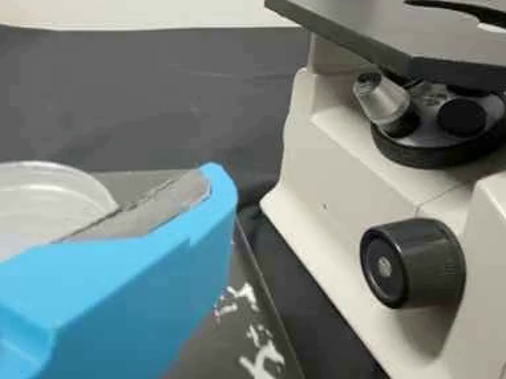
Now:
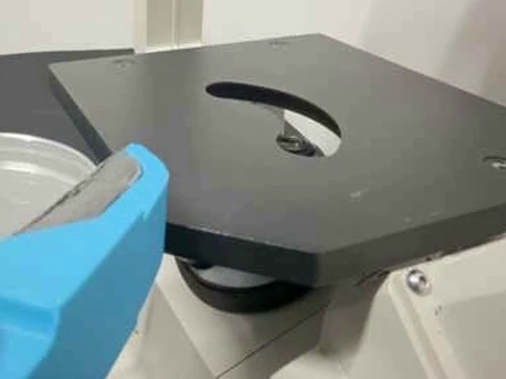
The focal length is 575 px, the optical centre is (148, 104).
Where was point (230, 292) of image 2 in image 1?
[427, 150]
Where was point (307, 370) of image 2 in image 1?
[505, 179]
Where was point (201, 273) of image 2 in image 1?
[397, 140]
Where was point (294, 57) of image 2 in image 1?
out of view
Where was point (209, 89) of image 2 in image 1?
[406, 2]
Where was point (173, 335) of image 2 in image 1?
[371, 192]
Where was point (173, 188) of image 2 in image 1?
[407, 44]
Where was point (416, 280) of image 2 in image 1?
out of view
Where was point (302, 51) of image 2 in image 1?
out of view
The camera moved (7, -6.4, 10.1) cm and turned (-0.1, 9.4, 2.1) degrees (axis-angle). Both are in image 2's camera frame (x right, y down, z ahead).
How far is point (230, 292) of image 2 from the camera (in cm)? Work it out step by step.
Match in image 1: (427, 150)
Lens distortion: small
With the camera's turn undone = (427, 150) rotated by (0.1, -9.4, -2.1) degrees = (319, 138)
Parallax in y = 138 - 292 = -154 px
Pixels from centre = 138 - 104 = 34 px
Depth = (focal length · move down - pixels from centre · move ahead) / parallax = (575 · (-6.4) - 34 · 10.1) / (-154) = (-3680 - 343.4) / (-154) = -4023.4 / (-154) = 26.1 cm
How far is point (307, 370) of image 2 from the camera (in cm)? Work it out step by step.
Match in image 1: (505, 179)
Lens distortion: too large to triangulate
Depth by eye ≈ 20.6 cm
